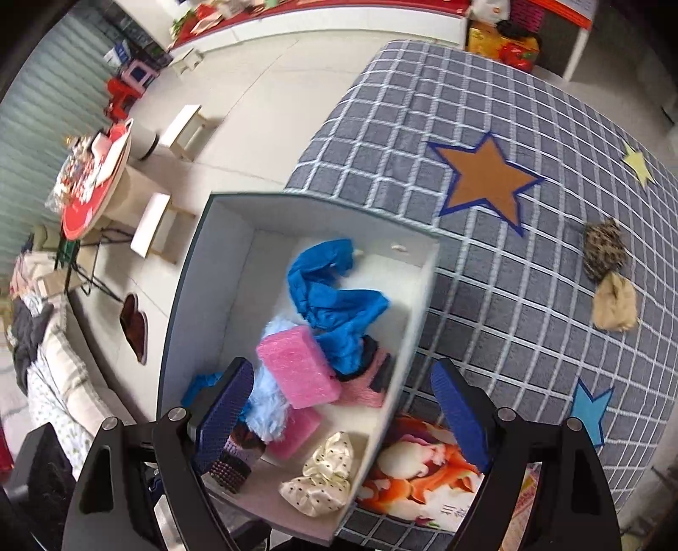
<question>What's the difference between how far pixel (166, 187) is and how far pixel (348, 200) is from the camera? Round it.</question>
<answer>Approx. 35 inches.</answer>
<question>Less than 100 inches from the camera: is that where pixel (130, 404) is?</question>
<answer>Yes.</answer>
<question>At what distance from the camera does pixel (282, 509) appear? Round it.</question>
<answer>Approx. 8 inches.</answer>
<question>Where along the depth axis is pixel (334, 137), counting from the camera? Round it.</question>
<answer>Approx. 12 inches.</answer>
